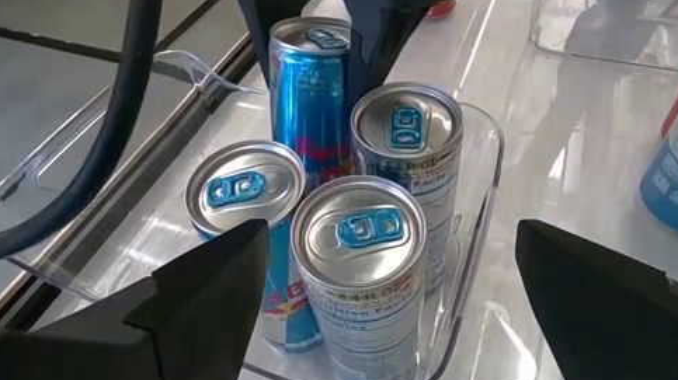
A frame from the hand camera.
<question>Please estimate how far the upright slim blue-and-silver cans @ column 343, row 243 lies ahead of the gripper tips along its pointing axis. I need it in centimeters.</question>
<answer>5.6</answer>
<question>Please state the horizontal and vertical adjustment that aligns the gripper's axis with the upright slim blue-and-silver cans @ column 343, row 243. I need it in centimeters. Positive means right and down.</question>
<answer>(-1.6, 3.3)</answer>
